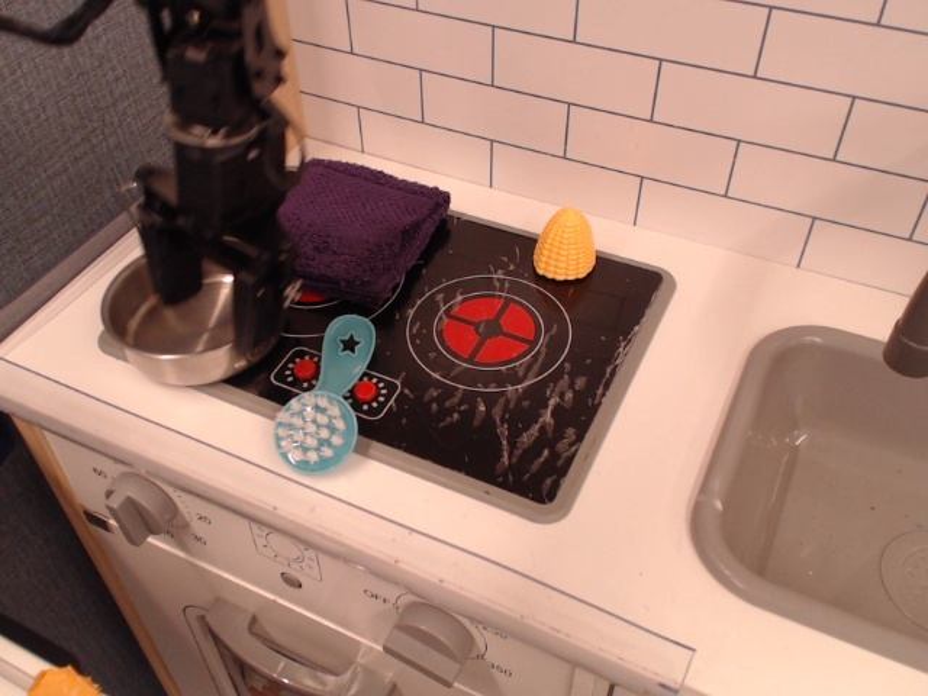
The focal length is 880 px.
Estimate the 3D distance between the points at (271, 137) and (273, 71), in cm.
3.0
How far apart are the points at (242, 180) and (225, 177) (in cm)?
1.1
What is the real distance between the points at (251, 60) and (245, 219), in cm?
7.8
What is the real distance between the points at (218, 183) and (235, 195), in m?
0.01
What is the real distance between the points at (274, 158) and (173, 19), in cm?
7.3
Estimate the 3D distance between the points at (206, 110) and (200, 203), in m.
0.05
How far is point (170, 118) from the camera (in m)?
0.38
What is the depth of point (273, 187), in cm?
42.4
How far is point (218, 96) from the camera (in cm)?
37.1
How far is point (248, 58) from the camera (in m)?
0.36
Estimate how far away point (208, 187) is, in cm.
39.5
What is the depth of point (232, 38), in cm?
37.6
